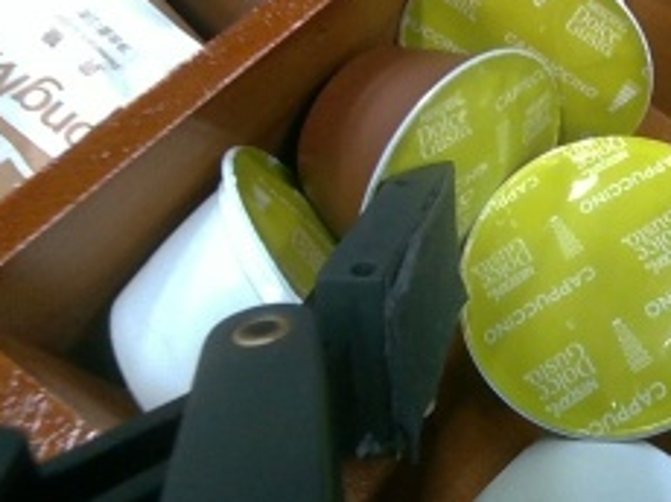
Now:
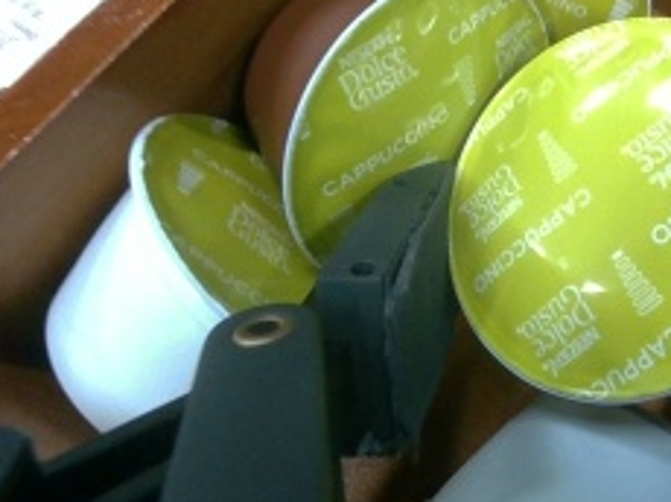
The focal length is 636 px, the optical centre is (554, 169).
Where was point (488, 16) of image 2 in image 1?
[524, 89]
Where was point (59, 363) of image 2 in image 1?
[125, 359]
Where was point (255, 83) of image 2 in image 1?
[314, 125]
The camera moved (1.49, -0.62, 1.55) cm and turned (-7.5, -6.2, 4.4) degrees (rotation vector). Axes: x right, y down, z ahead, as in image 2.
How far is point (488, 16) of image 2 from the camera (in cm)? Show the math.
In image 1: (524, 89)
Lens distortion: small
With the camera's turn undone = (524, 89) rotated by (7.5, 6.2, -4.4) degrees = (584, 2)
Shift in x = 584 − 488 = 96 px
Pixels from centre = 584 − 554 = 30 px
Depth = (focal length × move right − pixels from centre × move ahead) ÷ shift = (636 × 1.49 − 30 × 1.55) ÷ 96 = (947.64 − 46.5) ÷ 96 = 901.14 ÷ 96 = 9.4 cm
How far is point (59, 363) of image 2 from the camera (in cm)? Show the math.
In image 1: (125, 359)
Lens distortion: small
With the camera's turn undone = (125, 359) rotated by (7.5, 6.2, -4.4) degrees = (241, 289)
Shift in x = 241 − 59 = 182 px
Pixels from centre = 241 − 554 = -313 px
Depth = (focal length × move right − pixels from centre × move ahead) ÷ shift = (636 × 1.49 − (-313) × 1.55) ÷ 182 = (947.64 − (-485.15)) ÷ 182 = 1432.79 ÷ 182 = 7.9 cm
